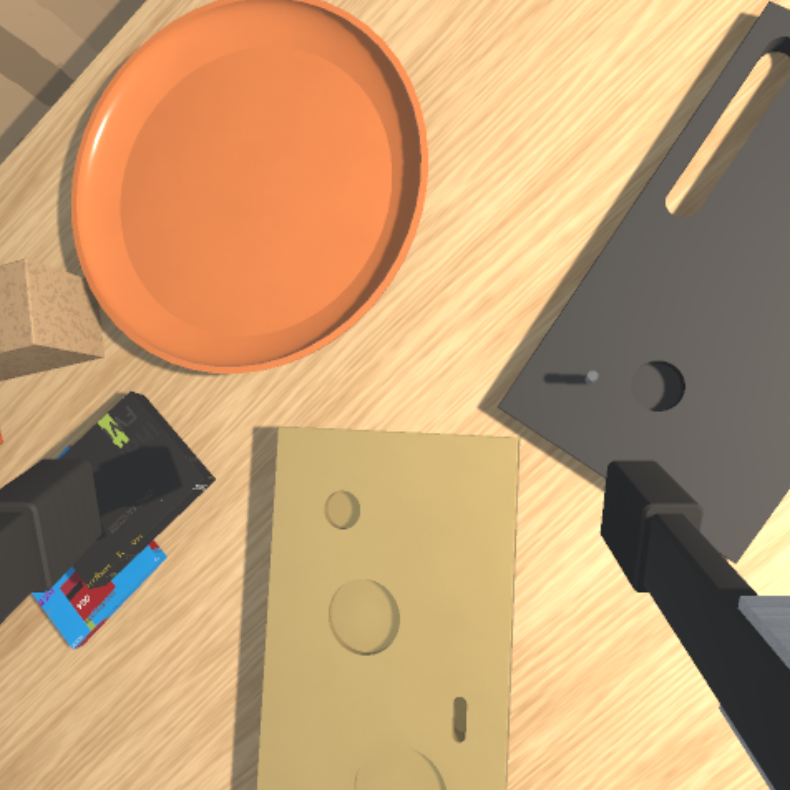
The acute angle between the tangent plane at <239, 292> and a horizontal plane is 0°.
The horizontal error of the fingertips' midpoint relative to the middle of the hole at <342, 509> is 6 centimeters.
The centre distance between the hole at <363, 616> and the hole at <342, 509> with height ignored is 5 centimeters.
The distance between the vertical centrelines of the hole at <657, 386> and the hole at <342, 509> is 15 centimeters.
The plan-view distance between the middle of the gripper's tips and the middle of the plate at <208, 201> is 19 centimeters.
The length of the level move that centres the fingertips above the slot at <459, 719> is 11 centimeters.
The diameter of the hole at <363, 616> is 3 centimeters.
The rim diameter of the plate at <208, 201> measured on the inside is 19 centimeters.
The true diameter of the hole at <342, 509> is 2 centimeters.
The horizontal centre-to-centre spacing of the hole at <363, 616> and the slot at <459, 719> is 6 centimeters.
